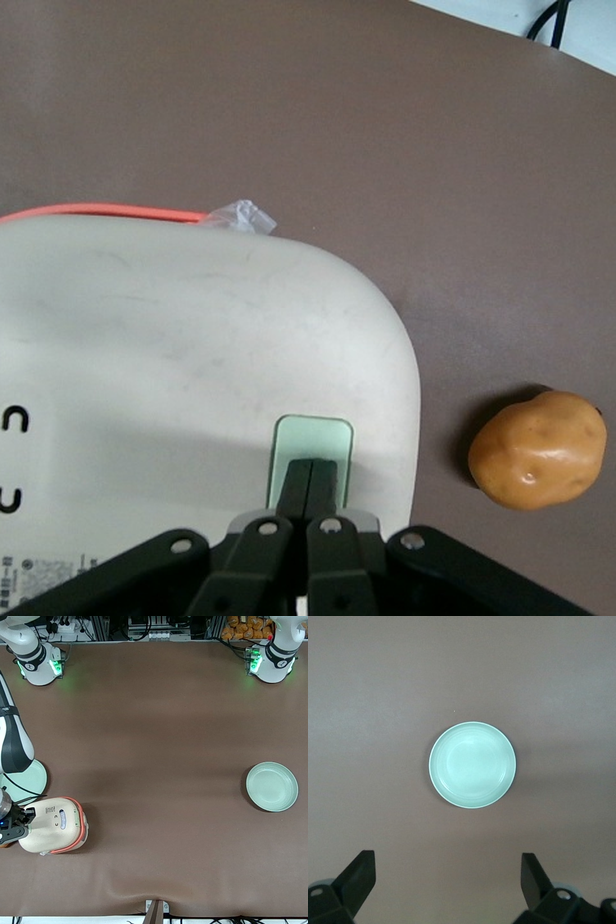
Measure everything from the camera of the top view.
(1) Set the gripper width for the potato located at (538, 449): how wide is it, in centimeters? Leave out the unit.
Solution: 9.0
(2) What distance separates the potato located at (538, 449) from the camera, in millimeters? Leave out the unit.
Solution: 299
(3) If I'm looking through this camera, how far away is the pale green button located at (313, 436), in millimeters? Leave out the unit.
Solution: 159
